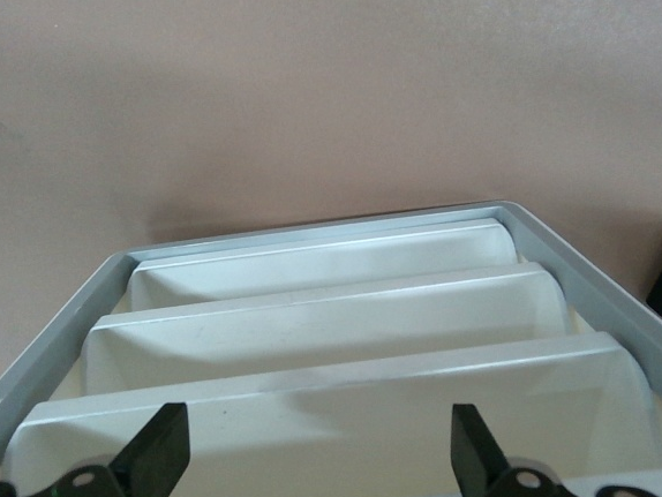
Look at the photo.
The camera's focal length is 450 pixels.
[request] How much further from the lens than the surface at (592, 369) is the surface at (637, 53), in m? Round it.
[reply] roughly 0.09 meters
[request] Depth to the surface at (127, 292), please. Measure in m. Round it.
[reply] roughly 0.30 meters
[request] Of the surface at (207, 439) and the surface at (159, 195), which lies nearer to the camera?
[reply] the surface at (207, 439)
[request] How distant is the surface at (207, 439) from the surface at (159, 195), in m? Round it.
[reply] roughly 0.19 meters
[request] The surface at (484, 23) vs the surface at (278, 404): is the first one farther from the camera? (Y/N)
[reply] Y
